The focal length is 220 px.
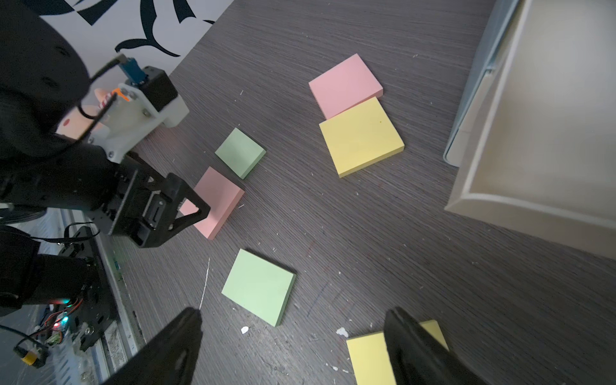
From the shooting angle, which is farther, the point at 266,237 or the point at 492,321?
the point at 266,237

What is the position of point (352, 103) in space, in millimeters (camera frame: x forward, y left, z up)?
(279, -72, 110)

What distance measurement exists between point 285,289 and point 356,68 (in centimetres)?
28.1

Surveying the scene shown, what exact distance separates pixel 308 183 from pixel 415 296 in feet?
0.516

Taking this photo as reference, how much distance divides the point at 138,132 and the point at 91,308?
0.279 meters

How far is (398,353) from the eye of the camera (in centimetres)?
8.3

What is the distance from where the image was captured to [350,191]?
0.250m

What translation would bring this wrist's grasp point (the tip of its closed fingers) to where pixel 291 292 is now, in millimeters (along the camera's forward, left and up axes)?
(139, 6, -49)

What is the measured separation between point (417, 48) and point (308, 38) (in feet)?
0.594

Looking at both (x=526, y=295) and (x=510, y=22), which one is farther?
(x=526, y=295)

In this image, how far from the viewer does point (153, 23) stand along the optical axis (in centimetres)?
49.2

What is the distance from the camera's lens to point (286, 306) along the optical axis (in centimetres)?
23.1

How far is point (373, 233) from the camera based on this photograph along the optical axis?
0.737ft

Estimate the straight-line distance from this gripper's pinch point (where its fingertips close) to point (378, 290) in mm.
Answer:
139

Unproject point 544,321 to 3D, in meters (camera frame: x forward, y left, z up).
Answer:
(0.160, -0.184, -0.088)

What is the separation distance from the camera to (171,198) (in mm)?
207

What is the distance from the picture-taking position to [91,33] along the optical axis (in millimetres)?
436

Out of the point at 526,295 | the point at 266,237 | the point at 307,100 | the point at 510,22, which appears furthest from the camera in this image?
the point at 307,100

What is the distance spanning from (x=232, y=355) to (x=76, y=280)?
28.3 cm

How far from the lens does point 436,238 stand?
0.665 feet

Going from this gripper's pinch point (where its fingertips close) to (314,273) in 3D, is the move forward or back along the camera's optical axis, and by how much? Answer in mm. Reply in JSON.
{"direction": "forward", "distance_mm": 137}

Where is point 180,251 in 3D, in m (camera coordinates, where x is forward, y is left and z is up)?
(0.310, 0.167, -0.076)

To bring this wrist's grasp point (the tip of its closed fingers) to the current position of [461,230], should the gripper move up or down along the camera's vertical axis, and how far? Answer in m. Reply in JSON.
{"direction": "up", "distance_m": 0.020}

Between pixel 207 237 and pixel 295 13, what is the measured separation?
418 mm

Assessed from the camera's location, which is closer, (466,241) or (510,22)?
(510,22)

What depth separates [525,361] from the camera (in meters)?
0.156

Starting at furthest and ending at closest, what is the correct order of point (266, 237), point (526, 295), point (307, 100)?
point (307, 100)
point (266, 237)
point (526, 295)
